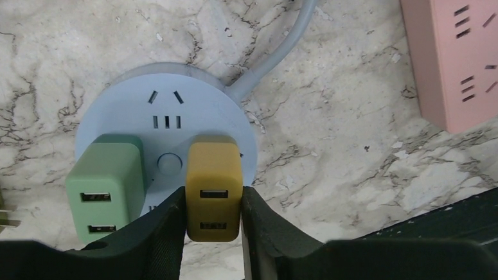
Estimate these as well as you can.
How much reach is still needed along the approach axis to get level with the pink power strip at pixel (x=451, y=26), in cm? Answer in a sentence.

Moving straight along its axis, the tool tip reaches the level of the pink power strip at pixel (x=451, y=26) after 6.8 centimeters.

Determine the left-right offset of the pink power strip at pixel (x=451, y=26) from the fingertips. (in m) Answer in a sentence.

The off-center distance of the pink power strip at pixel (x=451, y=26) from the gripper centerline is 0.129 meters to the right.

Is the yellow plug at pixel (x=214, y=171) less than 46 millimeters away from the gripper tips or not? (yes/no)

yes

